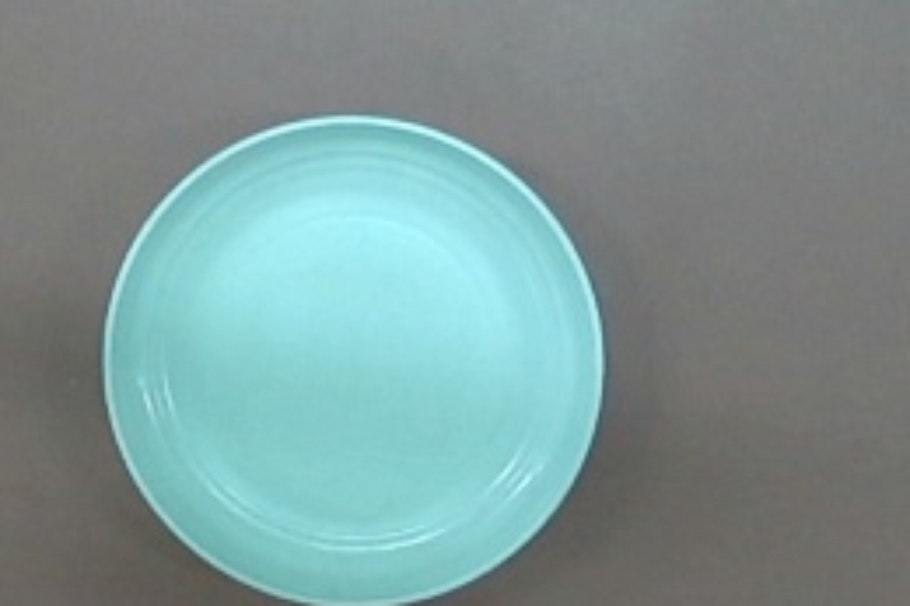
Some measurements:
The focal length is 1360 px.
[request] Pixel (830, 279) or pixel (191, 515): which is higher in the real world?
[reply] pixel (191, 515)
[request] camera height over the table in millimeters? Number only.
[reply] 551
